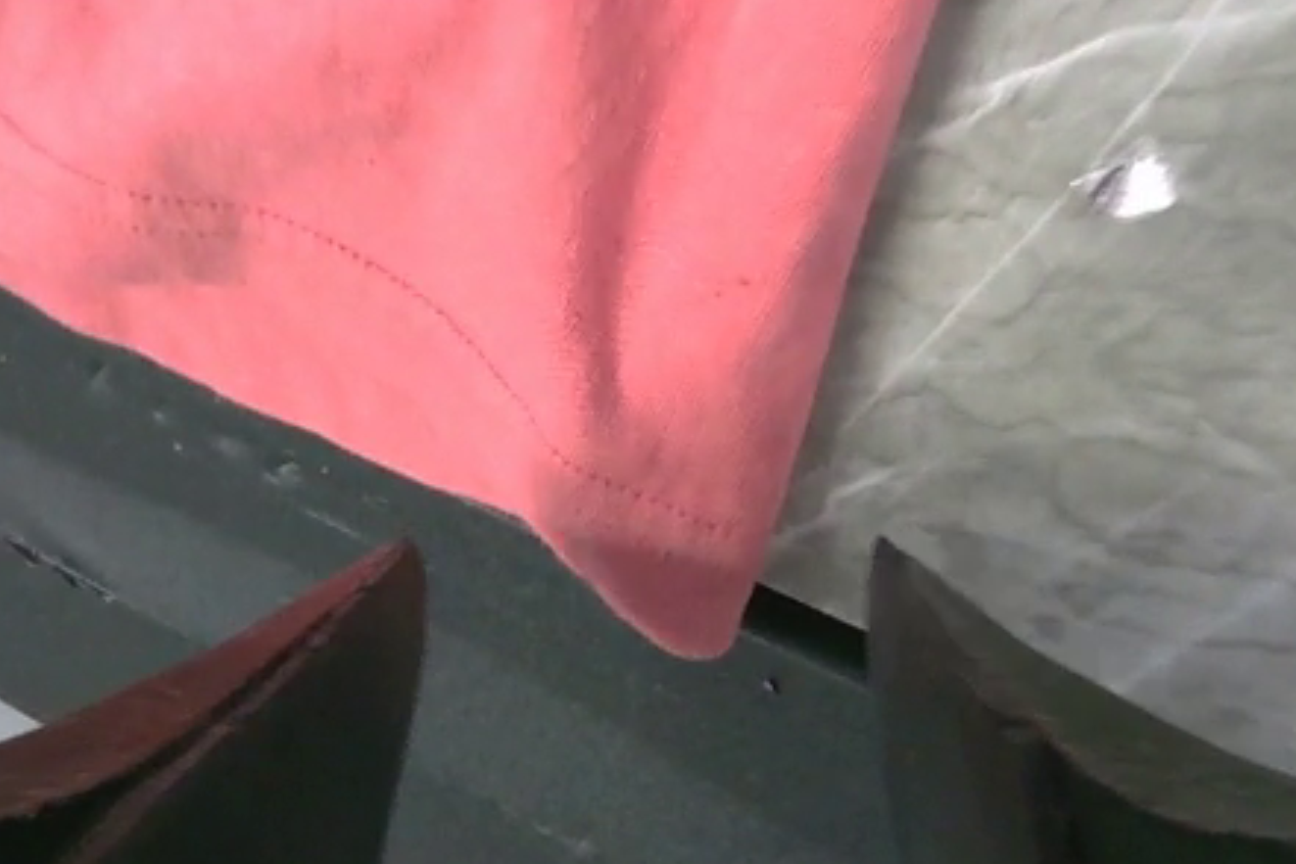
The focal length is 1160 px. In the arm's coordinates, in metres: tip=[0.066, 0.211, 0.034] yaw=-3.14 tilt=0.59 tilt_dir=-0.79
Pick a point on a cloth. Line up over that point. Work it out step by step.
Cloth: pixel (433, 86)
Spot straight below the gripper: (672, 541)
Offset right in the image ≈ -0.031 m
Offset up in the image ≈ 0.058 m
Image right, in the arm's axes = (cos(yaw), sin(yaw)) = (cos(-3.14), sin(-3.14)) = (-1.000, -0.002)
Image up, in the arm's axes = (-sin(yaw), cos(yaw)) = (0.002, -1.000)
Move = offset right × image right + offset up × image up = -0.031 × (-1.000, -0.002) + 0.058 × (0.002, -1.000) = (0.031, -0.058) m
Goal = tip + move = (0.066, 0.211) + (0.031, -0.058) = (0.097, 0.153) m
Distance to move = √(0.031² + (-0.058)²) = 0.066 m
Already lined up (within 0.02 m)? 0.066 ≥ 0.02, so no
